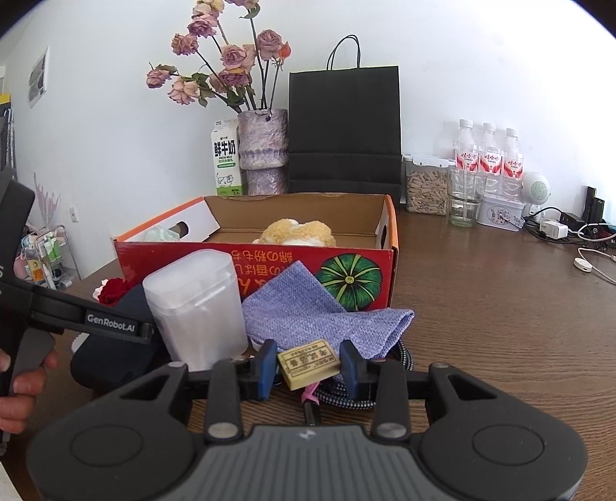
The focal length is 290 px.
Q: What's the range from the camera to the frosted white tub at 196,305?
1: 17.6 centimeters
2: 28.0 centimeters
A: 1
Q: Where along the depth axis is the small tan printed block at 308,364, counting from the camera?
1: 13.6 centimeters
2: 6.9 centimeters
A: 1
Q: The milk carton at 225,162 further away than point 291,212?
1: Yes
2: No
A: 1
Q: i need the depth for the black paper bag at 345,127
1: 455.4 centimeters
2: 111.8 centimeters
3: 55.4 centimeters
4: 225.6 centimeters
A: 3
